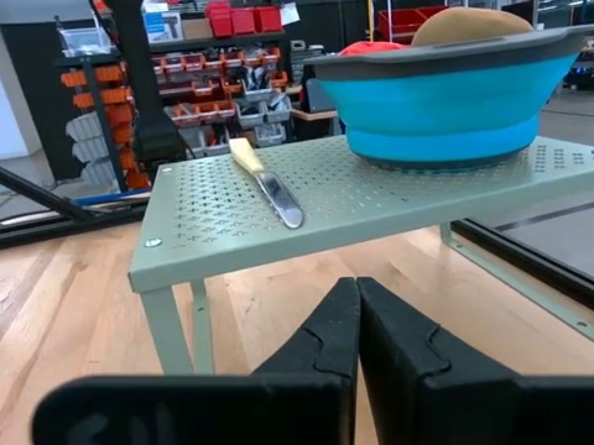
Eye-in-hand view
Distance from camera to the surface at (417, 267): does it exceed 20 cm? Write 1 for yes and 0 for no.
1
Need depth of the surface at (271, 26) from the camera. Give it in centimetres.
In this image, the depth of the surface at (271, 26) is roughly 245.6 cm.
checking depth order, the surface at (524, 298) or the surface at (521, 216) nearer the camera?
Weighing the surface at (524, 298) against the surface at (521, 216) for camera distance, the nearer is the surface at (524, 298).
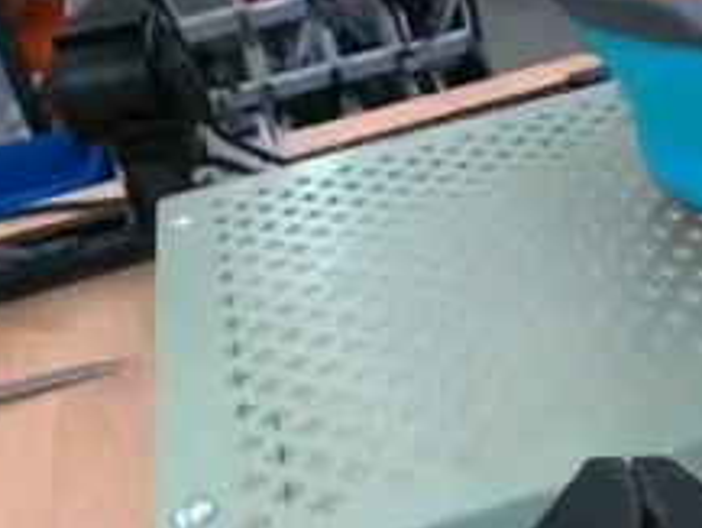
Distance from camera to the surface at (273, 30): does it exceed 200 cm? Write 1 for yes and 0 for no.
1
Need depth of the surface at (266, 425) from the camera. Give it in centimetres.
In this image, the depth of the surface at (266, 425) is roughly 26.6 cm.
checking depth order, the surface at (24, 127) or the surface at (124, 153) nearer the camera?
Weighing the surface at (24, 127) against the surface at (124, 153) for camera distance, the nearer is the surface at (124, 153).
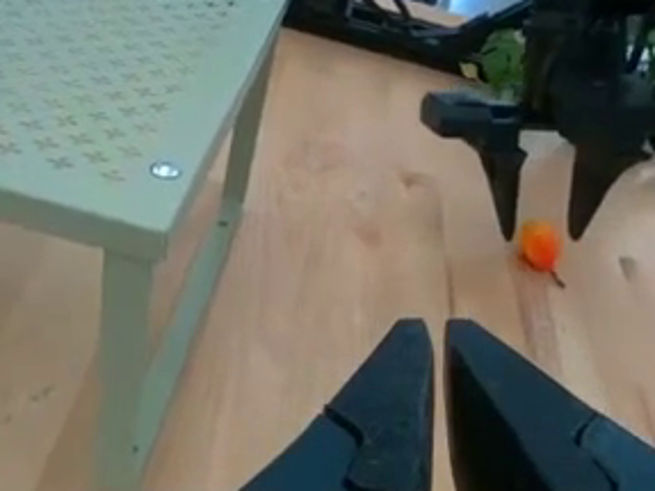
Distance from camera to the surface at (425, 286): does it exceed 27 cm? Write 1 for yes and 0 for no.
1
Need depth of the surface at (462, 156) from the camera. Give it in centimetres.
In this image, the depth of the surface at (462, 156) is roughly 61.7 cm.
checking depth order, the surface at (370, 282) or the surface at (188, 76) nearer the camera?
Weighing the surface at (370, 282) against the surface at (188, 76) for camera distance, the nearer is the surface at (188, 76).
